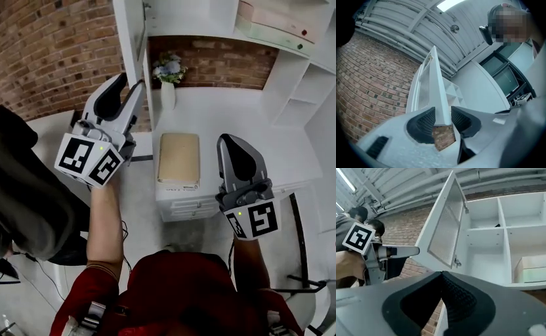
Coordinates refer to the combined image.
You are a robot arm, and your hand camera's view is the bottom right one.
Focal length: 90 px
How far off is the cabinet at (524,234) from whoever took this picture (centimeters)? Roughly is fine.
46 cm
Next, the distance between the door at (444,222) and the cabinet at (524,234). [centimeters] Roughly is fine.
51 cm
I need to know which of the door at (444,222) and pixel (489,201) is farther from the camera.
pixel (489,201)
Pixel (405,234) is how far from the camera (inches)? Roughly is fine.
57 in
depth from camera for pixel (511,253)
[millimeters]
593 mm
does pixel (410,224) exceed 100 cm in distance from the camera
yes
